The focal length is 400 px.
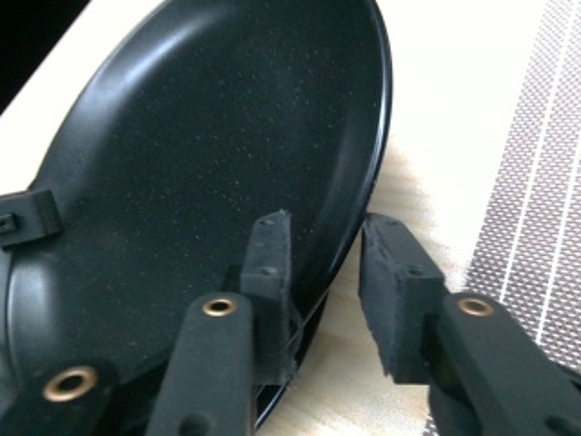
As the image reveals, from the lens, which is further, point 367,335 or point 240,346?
point 367,335

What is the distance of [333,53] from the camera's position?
0.16 metres

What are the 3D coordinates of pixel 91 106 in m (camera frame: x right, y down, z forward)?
(-0.119, -0.067, 0.235)

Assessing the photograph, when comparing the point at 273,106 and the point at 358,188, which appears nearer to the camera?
the point at 358,188

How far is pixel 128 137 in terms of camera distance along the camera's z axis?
225 millimetres

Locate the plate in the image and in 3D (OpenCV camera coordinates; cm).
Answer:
[207, 137], at (-4.1, -4.0, 19.8)

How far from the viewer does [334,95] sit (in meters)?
0.15

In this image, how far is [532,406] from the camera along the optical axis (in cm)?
4.9

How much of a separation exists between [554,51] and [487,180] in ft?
0.23

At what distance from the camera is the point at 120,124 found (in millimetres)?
229

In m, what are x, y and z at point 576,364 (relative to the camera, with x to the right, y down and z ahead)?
(0.087, 0.044, 0.119)

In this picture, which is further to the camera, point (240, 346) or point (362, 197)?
point (362, 197)

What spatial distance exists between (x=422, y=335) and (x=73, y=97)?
399mm

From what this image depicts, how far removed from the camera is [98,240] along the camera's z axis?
0.686 ft

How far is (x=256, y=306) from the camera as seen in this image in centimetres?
7.5

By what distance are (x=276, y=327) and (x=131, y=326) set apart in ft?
0.41

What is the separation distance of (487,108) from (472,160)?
2.8 cm

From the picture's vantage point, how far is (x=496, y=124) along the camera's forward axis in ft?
0.55
